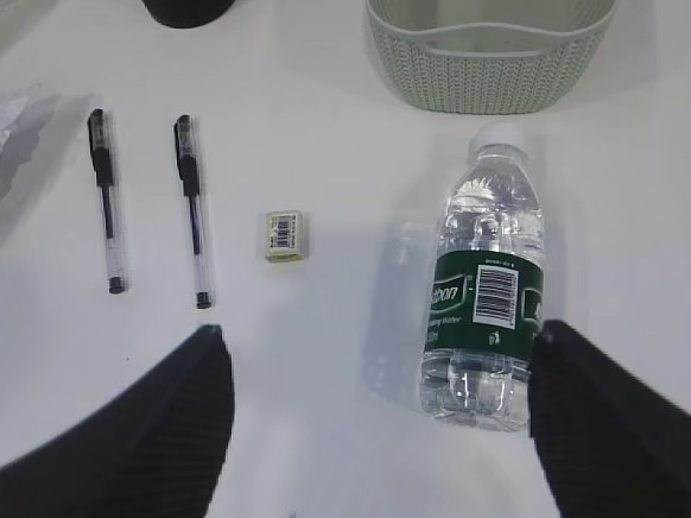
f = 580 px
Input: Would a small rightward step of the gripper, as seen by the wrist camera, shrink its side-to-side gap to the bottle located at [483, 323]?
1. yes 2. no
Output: 1.
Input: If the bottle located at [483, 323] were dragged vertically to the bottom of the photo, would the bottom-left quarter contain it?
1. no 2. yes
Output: 1.
